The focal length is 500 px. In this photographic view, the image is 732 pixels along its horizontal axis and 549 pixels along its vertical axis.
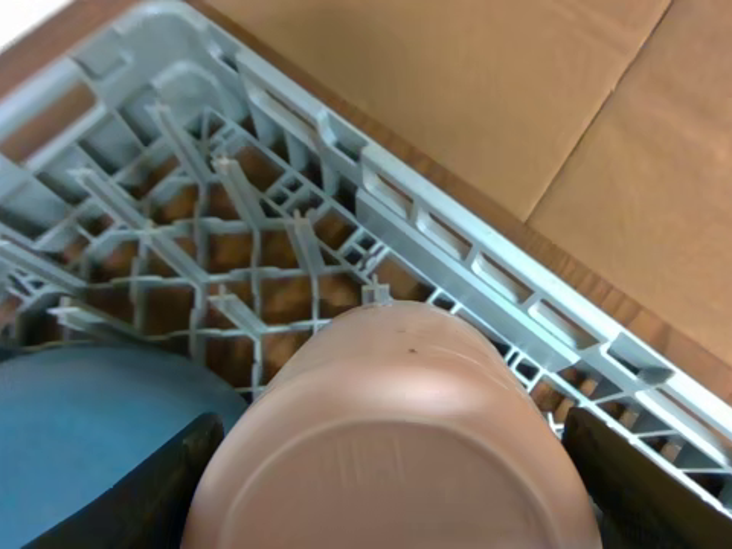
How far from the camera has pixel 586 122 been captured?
0.255 meters

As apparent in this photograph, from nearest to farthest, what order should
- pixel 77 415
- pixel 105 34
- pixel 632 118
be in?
pixel 77 415 < pixel 632 118 < pixel 105 34

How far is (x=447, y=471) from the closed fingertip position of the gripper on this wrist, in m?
0.029

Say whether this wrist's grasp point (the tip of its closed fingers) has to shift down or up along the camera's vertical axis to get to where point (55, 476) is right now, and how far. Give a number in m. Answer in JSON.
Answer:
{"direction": "down", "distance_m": 0.046}

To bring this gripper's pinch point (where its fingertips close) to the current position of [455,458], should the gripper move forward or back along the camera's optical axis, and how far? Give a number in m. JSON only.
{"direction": "back", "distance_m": 0.028}

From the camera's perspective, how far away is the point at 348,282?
0.336 m

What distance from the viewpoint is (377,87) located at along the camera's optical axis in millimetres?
353

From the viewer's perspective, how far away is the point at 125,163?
360mm

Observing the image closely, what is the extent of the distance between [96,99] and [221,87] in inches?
3.00

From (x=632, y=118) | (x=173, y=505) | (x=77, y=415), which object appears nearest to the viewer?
(x=173, y=505)

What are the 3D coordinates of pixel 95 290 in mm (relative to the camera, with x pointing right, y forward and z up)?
(-176, 334, -10)

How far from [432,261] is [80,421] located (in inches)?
7.73

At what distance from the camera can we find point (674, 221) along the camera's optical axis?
26.5 centimetres

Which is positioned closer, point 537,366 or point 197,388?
point 197,388

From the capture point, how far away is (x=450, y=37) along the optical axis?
280mm

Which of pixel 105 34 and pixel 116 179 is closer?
pixel 105 34

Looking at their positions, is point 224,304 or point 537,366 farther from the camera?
point 537,366

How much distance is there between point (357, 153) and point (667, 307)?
0.751 ft

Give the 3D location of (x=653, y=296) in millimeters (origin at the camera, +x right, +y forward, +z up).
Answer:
(193, 318, -15)

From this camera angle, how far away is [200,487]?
0.075m

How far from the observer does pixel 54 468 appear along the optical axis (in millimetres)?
206

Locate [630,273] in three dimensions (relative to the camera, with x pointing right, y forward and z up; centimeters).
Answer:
(17.7, 31.9, 0.1)

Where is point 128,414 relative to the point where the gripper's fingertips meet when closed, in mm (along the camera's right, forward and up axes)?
(-107, 123, -25)

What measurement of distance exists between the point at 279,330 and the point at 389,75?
185 mm

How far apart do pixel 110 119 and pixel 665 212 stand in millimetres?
344

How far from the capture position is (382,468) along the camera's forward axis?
0.222 feet

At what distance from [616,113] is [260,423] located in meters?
0.245
